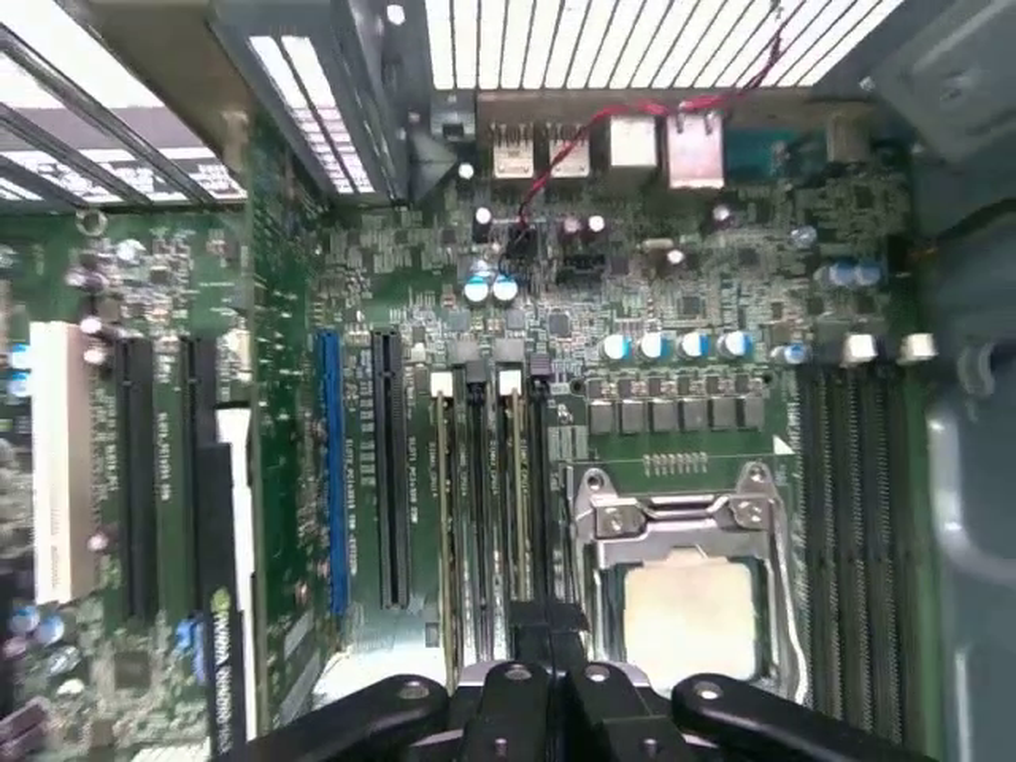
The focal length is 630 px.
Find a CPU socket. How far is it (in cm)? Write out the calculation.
Pixel: (681, 588)
Edge pixels: (583, 595), (788, 574)
Apparent span = sqrt((788 - 583)**2 + (595 - 574)**2) = 206 px
True span ~ 7.0 cm
Distance from the camera = focal length * true span / apparent span = 630 * 7.0 / 206 = 21.4 cm
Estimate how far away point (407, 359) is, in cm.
21.1
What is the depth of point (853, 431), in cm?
21.5
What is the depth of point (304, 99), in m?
0.137
